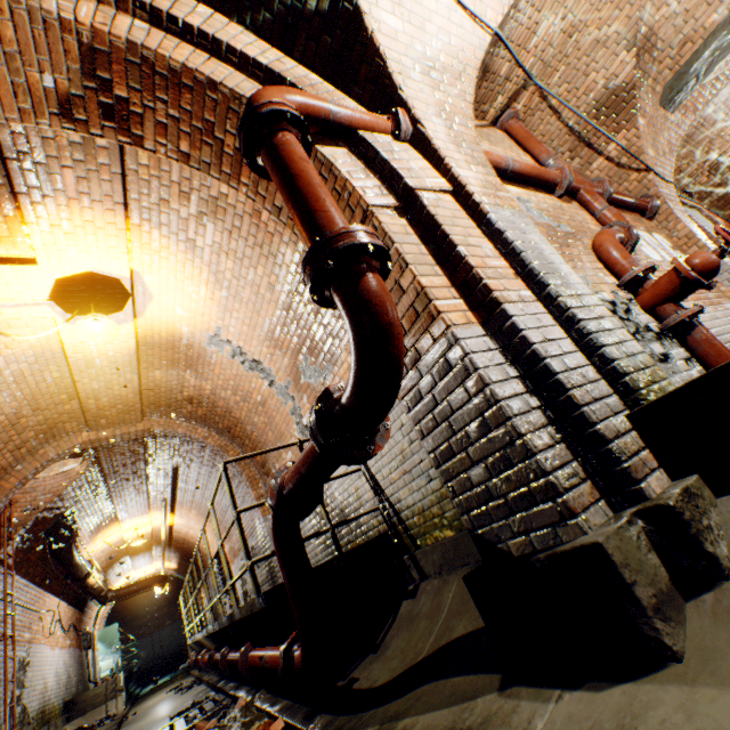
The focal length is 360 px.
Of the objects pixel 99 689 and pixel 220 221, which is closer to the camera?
pixel 220 221

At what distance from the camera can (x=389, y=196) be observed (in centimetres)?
246

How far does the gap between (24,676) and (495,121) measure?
13.5 m

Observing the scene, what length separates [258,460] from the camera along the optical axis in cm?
712

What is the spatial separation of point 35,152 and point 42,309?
1.93 m

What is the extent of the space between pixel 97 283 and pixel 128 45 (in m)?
2.74

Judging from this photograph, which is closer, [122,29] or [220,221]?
[122,29]

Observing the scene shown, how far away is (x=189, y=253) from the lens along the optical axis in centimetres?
436

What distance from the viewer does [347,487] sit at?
179 inches

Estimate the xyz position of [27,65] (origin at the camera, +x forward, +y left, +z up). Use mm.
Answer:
(2264, 2090, 1857)

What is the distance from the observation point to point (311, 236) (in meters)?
1.61

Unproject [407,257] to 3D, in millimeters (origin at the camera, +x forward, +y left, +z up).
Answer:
(2178, -255, 643)

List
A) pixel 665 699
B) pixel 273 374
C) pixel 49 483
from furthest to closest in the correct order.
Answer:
pixel 49 483 > pixel 273 374 > pixel 665 699

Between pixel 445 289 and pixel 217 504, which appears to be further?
pixel 217 504

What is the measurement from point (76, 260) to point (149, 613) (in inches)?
1095

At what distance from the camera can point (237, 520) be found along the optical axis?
3.48 metres

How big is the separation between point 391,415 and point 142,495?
969 cm

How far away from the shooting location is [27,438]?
577 cm

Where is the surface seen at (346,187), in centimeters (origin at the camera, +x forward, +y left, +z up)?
(244, 13, 119)

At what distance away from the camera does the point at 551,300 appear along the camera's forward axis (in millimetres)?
2168

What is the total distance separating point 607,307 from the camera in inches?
112

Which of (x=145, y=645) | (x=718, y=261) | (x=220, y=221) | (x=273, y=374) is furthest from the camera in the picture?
(x=145, y=645)

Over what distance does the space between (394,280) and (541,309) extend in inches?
34.7
